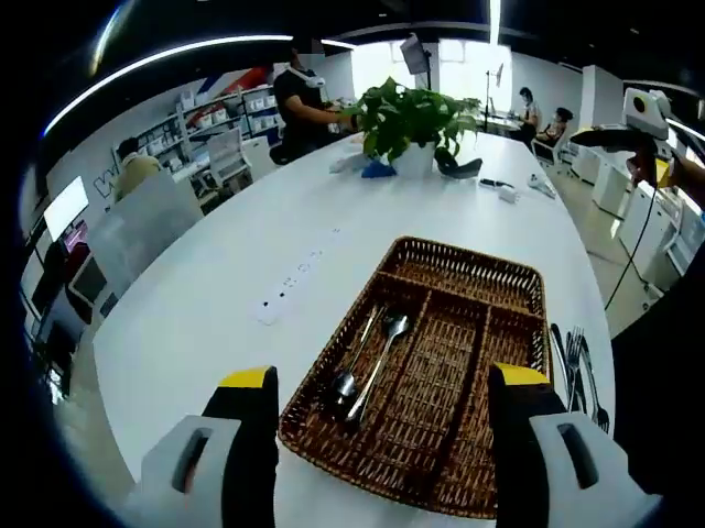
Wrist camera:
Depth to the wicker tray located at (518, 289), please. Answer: Estimated at 13 in.
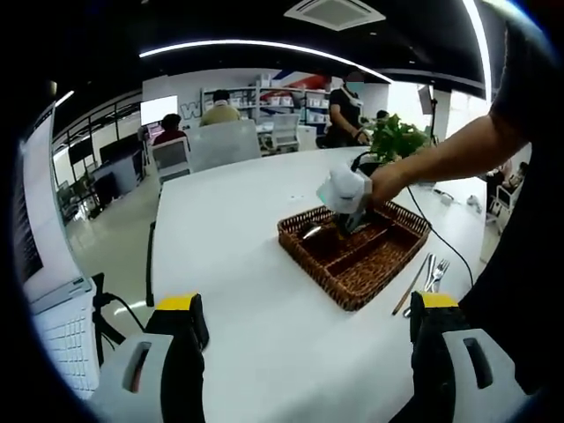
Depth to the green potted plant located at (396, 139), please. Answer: Estimated at 29 in.
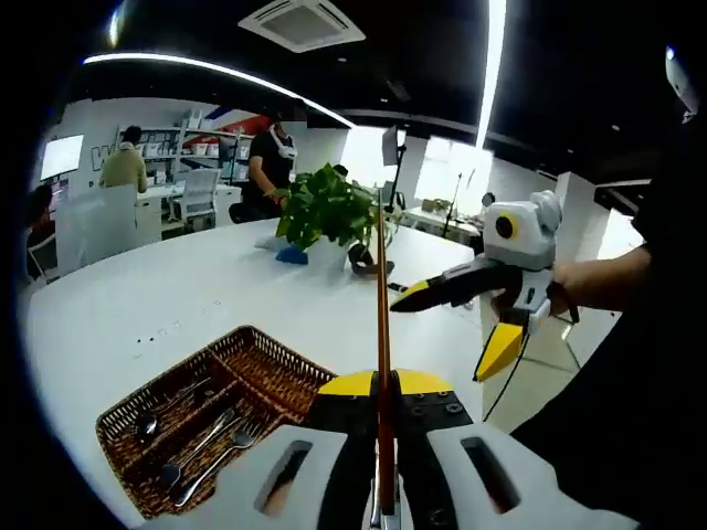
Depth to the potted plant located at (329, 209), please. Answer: Estimated at 24 in.
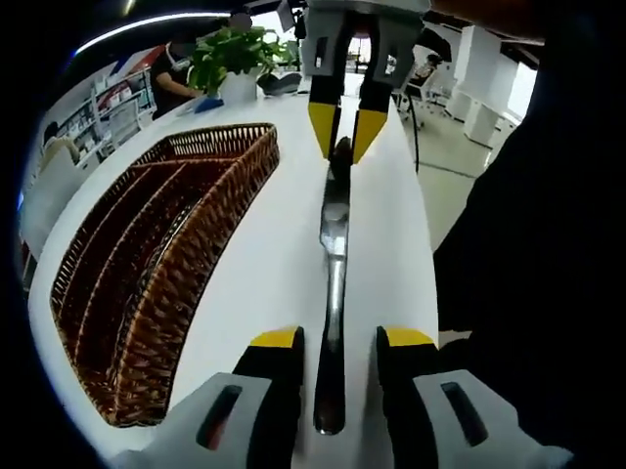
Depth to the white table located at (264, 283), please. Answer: Estimated at 6 in.
